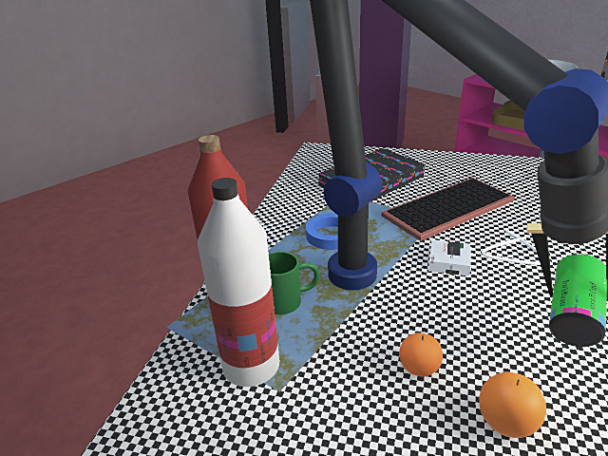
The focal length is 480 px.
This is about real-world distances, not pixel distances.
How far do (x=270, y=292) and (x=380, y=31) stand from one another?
2184 millimetres

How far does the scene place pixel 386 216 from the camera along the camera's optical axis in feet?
3.542

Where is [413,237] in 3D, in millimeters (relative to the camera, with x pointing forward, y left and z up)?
(1018, -235, -20)

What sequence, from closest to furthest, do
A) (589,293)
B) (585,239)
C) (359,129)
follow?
(585,239) < (589,293) < (359,129)

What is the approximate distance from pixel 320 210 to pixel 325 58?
482 millimetres

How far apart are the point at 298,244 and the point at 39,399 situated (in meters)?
1.119

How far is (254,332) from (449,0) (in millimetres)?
479

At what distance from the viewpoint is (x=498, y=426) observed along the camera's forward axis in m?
0.589

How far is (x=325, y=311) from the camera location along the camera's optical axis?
2.739 feet

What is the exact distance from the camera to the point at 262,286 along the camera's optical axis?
24.73 inches

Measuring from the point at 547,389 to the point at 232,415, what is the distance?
1.470ft

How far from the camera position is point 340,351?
75.3 centimetres

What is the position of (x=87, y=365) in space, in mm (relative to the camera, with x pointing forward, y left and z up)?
(1668, 744, -473)

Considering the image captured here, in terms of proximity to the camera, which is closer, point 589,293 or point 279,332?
point 589,293

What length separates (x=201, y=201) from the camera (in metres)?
0.714

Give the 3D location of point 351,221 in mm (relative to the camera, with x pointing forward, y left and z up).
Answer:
(819, -82, 10)

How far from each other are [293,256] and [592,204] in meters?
0.465

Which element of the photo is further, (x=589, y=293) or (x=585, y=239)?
(x=589, y=293)

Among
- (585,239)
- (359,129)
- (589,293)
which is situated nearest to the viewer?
(585,239)

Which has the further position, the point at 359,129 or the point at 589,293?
the point at 359,129

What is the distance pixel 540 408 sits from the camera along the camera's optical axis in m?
0.577

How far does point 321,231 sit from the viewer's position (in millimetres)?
1056

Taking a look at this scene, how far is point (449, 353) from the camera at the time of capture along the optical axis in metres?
0.738
